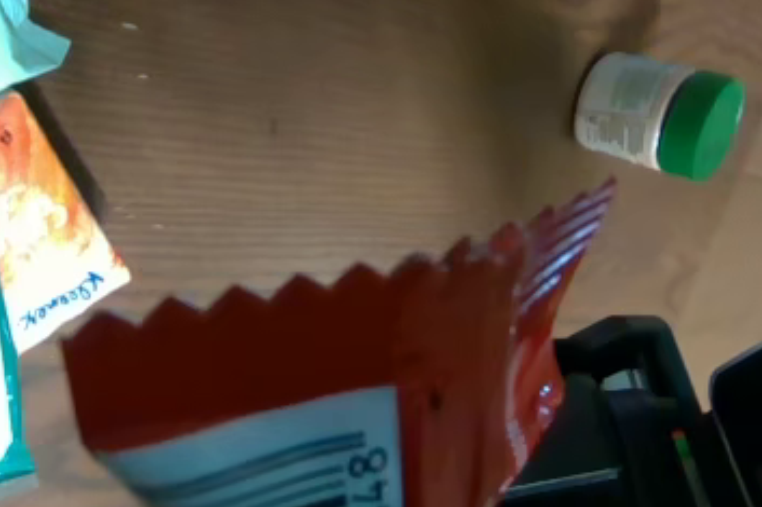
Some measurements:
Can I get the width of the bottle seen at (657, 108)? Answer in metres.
0.062 metres

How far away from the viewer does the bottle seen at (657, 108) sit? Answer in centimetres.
42.7 centimetres

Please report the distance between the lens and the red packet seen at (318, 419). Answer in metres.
0.057 metres

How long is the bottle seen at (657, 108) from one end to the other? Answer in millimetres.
97 millimetres

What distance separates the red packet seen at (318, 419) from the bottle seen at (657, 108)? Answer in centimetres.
43.6 centimetres

